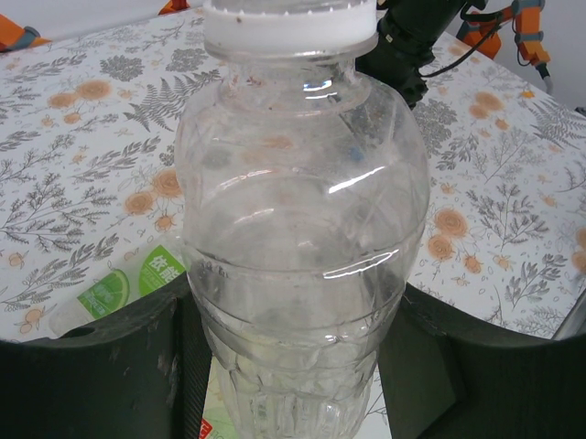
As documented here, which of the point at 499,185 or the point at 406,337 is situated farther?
the point at 499,185

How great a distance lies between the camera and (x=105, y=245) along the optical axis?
0.350 m

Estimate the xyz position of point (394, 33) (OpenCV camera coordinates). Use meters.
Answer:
(0.100, -0.178, 0.339)

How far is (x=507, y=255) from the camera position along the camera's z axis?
40.5cm

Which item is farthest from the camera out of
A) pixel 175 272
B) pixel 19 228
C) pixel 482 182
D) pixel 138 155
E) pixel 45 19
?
pixel 45 19

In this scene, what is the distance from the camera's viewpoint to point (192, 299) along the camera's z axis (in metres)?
0.109

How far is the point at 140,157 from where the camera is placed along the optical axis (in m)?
0.417

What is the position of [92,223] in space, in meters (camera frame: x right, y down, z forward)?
(-0.200, 0.003, 0.361)

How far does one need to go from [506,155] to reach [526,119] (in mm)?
112

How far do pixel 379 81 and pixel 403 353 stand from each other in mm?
342

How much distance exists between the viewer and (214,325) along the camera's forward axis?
0.335 feet

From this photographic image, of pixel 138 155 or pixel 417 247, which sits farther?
pixel 138 155

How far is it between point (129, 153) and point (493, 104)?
1.807ft

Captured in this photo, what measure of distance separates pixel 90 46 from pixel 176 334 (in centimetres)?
57.9

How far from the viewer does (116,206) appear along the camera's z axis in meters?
0.376

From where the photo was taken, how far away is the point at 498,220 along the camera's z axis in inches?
17.05

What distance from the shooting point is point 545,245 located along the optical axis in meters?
0.421

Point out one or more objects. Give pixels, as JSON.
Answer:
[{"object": "clear bottle", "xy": [302, 274]}]
